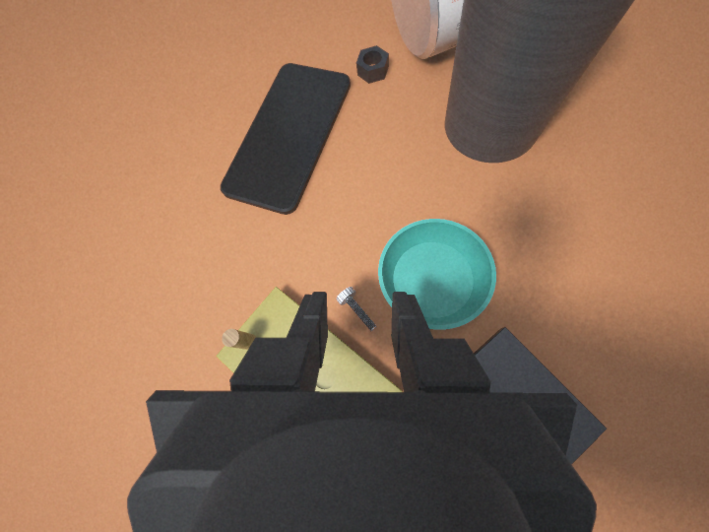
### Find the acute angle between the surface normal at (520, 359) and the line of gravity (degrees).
0 deg

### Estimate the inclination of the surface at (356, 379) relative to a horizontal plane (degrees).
0 deg

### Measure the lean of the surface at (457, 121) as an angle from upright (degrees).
2 deg

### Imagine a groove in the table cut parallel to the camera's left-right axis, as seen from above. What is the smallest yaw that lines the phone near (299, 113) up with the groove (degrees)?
70 deg

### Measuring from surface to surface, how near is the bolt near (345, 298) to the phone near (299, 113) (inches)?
3.2 inches

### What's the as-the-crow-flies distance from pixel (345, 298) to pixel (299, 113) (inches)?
6.7 inches

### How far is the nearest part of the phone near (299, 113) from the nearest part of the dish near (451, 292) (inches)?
3.3 inches

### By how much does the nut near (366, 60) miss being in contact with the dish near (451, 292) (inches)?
6.0 inches

